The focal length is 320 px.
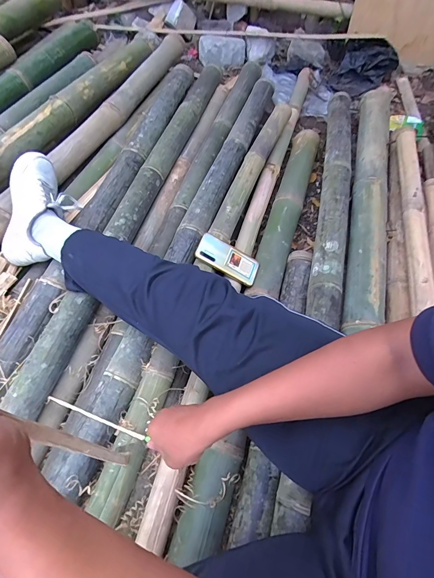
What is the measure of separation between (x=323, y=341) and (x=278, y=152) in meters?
0.760

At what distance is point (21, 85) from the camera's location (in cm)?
110.0

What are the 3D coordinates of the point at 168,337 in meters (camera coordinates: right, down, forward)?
(-0.082, 0.082, 0.547)

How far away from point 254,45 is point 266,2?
23.7 centimetres

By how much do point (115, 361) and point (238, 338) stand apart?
0.293 metres

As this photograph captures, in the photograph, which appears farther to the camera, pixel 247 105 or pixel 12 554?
pixel 247 105

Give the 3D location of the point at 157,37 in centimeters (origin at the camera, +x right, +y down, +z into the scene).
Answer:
(-27.3, -116.1, 148.5)

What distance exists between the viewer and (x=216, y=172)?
0.895 m

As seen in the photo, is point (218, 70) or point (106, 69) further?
point (218, 70)

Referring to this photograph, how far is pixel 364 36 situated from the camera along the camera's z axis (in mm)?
1305

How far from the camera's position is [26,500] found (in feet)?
0.606

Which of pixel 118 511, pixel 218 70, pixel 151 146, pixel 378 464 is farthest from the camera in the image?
pixel 218 70

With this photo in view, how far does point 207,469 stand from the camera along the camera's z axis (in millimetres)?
591

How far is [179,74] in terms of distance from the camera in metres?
1.134

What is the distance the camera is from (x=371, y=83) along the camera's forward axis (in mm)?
1324

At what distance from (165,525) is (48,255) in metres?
0.596

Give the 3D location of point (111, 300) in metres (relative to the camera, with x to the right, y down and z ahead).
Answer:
(-0.203, 0.021, 0.620)

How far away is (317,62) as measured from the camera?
142.3 cm

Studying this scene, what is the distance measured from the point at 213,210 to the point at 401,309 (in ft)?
1.709

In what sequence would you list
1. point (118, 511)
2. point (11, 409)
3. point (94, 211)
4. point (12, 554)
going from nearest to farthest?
point (12, 554) → point (118, 511) → point (11, 409) → point (94, 211)

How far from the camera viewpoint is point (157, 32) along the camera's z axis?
1526 millimetres

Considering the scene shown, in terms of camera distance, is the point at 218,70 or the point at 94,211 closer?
the point at 94,211

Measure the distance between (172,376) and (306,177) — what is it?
2.444 feet
